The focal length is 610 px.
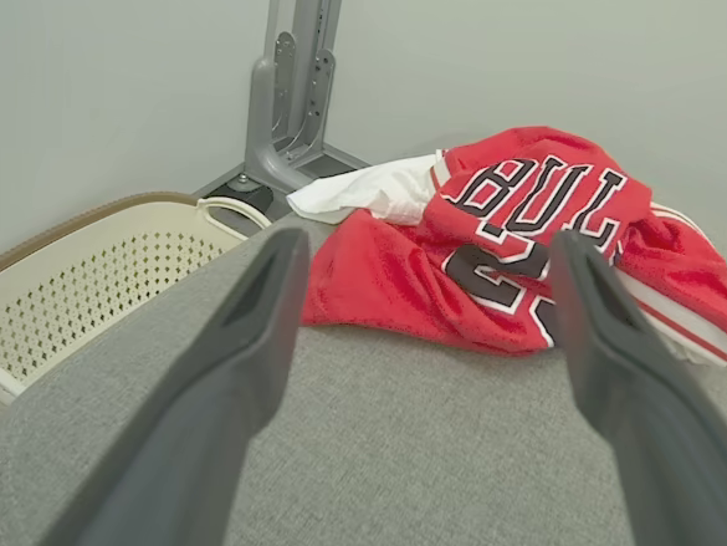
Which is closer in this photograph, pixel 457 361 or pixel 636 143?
pixel 457 361

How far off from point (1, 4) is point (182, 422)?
20.26 inches

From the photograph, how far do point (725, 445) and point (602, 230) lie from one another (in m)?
0.230

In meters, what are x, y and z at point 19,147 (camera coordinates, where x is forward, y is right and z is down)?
(0.546, -0.303, -0.111)

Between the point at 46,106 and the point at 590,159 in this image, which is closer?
the point at 590,159

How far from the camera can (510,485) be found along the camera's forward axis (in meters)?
0.235

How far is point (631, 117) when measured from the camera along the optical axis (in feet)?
2.264

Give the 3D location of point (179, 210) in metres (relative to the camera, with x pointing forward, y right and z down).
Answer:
(0.763, -0.224, -0.078)

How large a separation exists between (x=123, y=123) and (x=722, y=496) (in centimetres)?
66.4

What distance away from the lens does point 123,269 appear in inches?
28.74

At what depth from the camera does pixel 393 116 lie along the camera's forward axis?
0.836 meters

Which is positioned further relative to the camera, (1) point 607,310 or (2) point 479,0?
(2) point 479,0

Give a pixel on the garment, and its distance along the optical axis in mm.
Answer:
(484, 202), 304 mm

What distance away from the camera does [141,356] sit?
0.864 feet

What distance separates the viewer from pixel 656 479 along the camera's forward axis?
71mm

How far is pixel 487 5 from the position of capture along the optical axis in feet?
2.317

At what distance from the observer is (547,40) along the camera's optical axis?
694 mm

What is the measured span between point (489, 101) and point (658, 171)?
22.6 cm
